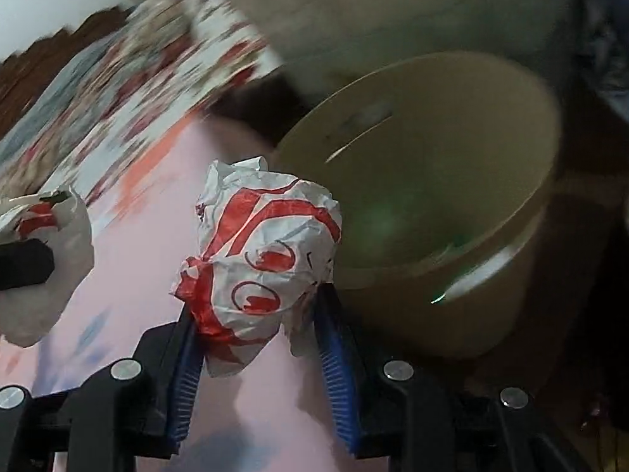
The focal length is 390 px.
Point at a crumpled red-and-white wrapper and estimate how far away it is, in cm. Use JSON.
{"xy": [261, 260], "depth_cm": 10.2}
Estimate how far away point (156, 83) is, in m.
1.329
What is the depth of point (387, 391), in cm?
7.2
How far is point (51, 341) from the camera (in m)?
0.320
